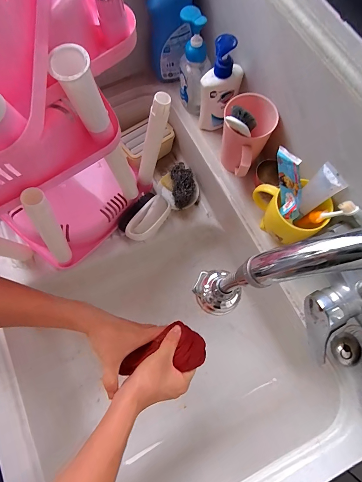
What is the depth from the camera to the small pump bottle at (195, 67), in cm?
51.6
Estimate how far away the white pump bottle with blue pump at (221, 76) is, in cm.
49.5
